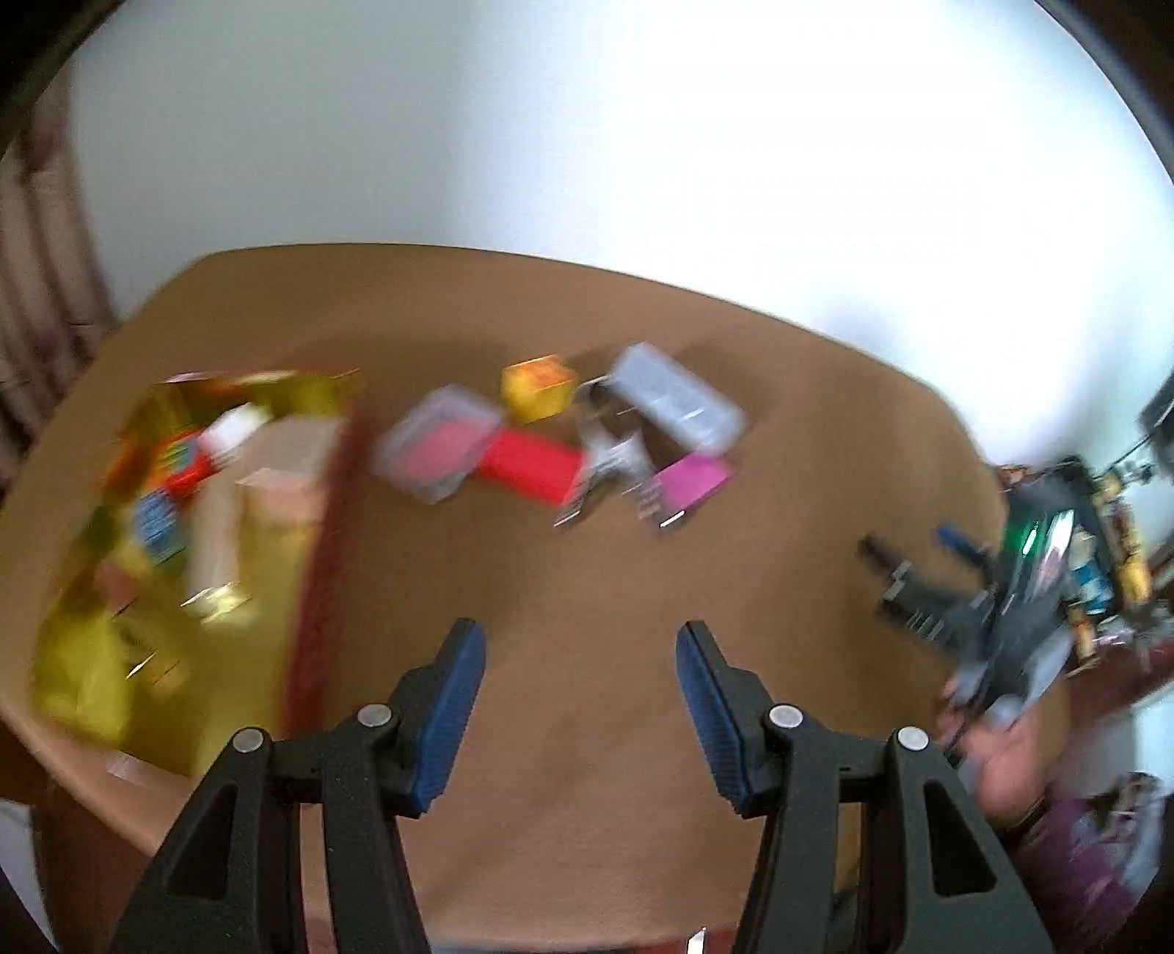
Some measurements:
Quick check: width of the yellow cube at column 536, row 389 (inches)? 2.2in
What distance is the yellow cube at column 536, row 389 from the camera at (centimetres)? 30.7cm
